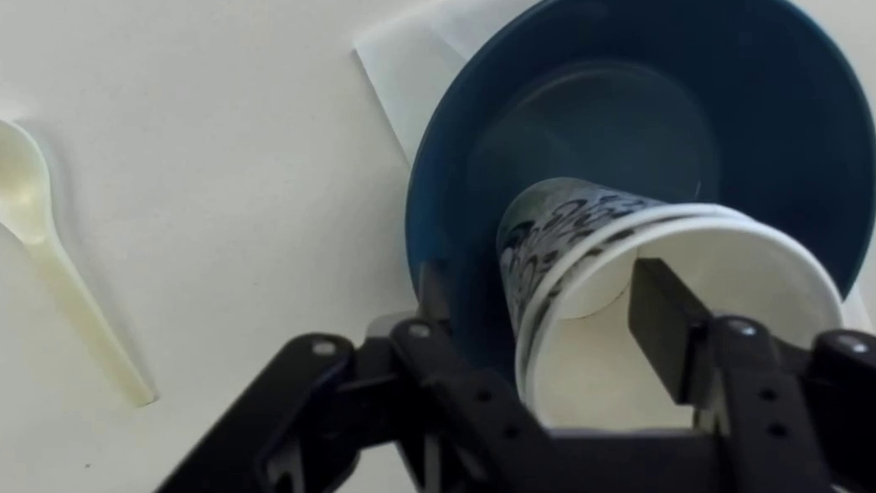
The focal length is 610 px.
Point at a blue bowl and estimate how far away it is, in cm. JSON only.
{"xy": [662, 88], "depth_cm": 27.4}
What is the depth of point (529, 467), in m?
0.079
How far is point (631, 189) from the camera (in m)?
0.287
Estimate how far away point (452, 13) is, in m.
0.261
